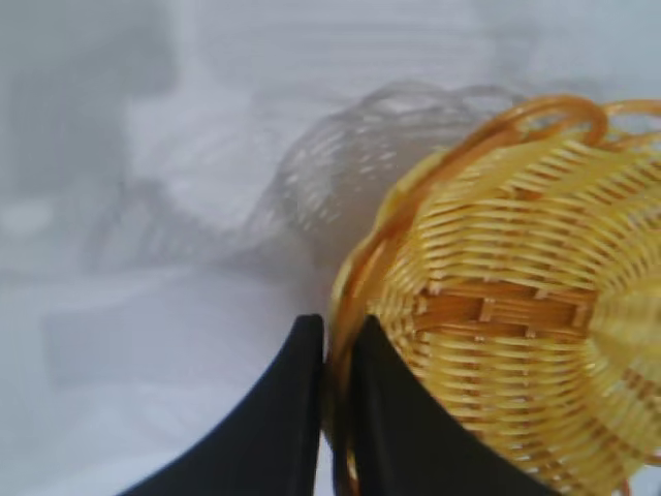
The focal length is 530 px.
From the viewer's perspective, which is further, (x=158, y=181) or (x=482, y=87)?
(x=482, y=87)

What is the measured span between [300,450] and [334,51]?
0.144 meters

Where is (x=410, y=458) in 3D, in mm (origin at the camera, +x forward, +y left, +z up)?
(69, -9, -29)

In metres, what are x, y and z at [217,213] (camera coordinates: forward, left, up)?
(0.174, 0.039, 0.007)

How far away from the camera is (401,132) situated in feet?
0.669

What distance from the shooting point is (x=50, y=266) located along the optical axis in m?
0.152

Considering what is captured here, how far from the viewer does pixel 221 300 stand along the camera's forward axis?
181 millimetres

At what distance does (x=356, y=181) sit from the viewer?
19.8cm

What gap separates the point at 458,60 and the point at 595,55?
0.084 m

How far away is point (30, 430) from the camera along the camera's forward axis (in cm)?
15.7

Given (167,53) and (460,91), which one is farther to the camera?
(460,91)

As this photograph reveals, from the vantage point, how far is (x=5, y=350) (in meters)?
0.150

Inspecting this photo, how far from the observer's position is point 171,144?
16.2 centimetres

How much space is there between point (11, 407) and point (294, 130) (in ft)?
0.390

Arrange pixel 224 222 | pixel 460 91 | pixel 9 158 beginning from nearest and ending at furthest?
pixel 9 158, pixel 224 222, pixel 460 91

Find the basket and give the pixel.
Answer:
(496,311)

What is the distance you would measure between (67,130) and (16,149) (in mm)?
14

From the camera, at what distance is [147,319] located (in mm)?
169
